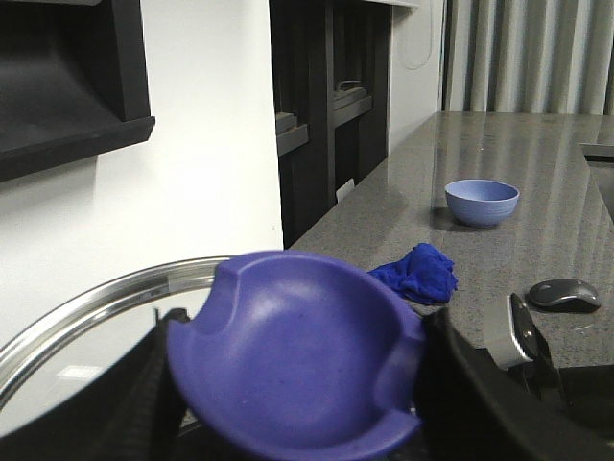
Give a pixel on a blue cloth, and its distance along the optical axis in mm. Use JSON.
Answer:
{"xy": [417, 275], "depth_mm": 767}

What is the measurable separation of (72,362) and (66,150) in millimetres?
327

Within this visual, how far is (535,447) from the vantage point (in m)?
0.082

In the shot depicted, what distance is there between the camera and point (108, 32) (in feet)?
1.281

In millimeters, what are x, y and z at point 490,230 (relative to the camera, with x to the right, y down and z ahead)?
(379, 41, 981)

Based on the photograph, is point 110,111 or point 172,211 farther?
point 172,211

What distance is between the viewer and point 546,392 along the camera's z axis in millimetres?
81

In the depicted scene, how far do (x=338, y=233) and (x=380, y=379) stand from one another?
89.2cm

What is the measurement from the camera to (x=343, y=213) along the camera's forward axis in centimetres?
110.9

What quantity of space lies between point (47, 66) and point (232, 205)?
0.372 meters

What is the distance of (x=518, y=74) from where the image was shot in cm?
232.6

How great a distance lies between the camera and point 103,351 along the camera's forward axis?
0.089 m

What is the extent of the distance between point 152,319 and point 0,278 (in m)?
0.215

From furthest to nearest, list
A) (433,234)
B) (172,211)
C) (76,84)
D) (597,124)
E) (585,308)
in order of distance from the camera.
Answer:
1. (597,124)
2. (433,234)
3. (585,308)
4. (172,211)
5. (76,84)

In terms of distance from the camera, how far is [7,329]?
0.411 meters

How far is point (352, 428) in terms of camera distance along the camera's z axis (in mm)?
102

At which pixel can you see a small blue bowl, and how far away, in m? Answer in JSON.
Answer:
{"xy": [481, 203], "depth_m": 0.948}

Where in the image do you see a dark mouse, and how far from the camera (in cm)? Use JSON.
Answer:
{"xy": [563, 295], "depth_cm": 70.1}

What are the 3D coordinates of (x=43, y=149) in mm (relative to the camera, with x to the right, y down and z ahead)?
(-192, -45, 348)

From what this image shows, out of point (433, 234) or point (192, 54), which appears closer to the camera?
point (192, 54)
